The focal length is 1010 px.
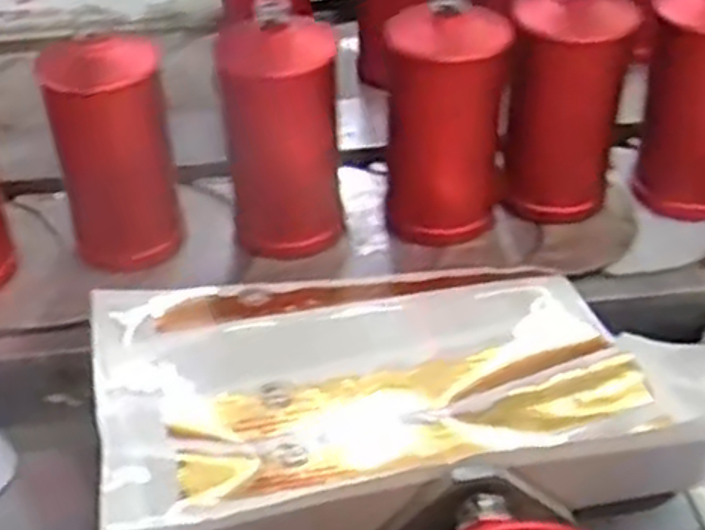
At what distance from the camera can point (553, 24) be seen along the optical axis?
0.758 m

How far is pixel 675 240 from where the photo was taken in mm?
782

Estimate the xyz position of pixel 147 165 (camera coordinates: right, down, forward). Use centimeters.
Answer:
(-15.0, -7.3, 72.9)

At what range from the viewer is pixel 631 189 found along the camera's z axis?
2.709 ft

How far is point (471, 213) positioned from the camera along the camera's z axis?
0.809 metres

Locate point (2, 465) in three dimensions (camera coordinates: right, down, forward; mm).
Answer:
(-225, 129, 636)

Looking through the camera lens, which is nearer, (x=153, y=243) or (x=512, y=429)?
(x=512, y=429)

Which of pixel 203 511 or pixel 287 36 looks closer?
pixel 203 511

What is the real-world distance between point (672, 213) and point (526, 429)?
32.2cm

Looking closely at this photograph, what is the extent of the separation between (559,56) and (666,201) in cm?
16.6

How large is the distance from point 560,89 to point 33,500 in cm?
48.8

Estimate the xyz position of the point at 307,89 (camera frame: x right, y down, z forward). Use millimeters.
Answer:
(-32, -124, 710)

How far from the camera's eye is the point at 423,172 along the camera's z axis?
0.777m

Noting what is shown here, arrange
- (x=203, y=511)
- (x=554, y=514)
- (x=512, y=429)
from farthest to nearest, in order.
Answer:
(x=512, y=429) → (x=203, y=511) → (x=554, y=514)

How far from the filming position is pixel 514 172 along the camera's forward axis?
832 mm

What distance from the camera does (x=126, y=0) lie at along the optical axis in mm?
1288

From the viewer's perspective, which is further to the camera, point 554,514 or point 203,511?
point 203,511

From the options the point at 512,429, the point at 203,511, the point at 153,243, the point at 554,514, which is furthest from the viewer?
the point at 153,243

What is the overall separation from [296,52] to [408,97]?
0.296 ft

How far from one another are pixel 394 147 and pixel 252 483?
12.33 inches

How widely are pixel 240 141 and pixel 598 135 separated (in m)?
0.281

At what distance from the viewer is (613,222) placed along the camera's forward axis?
2.697 feet

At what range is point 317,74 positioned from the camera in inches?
27.83
